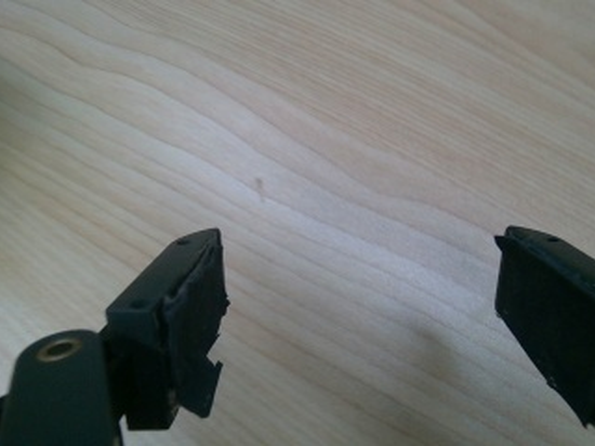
Query: Can you tell how far the spot at column 112, row 290 is from the camera? Use a full sentence.
Result: The depth at the spot at column 112, row 290 is 0.129 m.
Query: How far is it from the spot at column 506, row 140 over to the spot at column 566, row 290? Use a full sentence.
Result: The spot at column 566, row 290 lies at a distance from the spot at column 506, row 140 of about 0.098 m.
Query: is the spot at column 566, row 290 more distant from the lens than the spot at column 506, row 140
Result: no
Query: Kindly provide the distance between the spot at column 134, row 136 and the spot at column 105, row 227. Use a full sentence.
Result: The Euclidean distance from the spot at column 134, row 136 to the spot at column 105, row 227 measures 0.038 m.
Query: What depth does the camera see the spot at column 287, row 155 at? Use a full sentence.
Result: In this image, the depth of the spot at column 287, row 155 is roughly 0.150 m.
Query: What's the depth to the spot at column 105, row 227? Use a full sentence.
Result: The spot at column 105, row 227 sits 0.139 m from the camera.
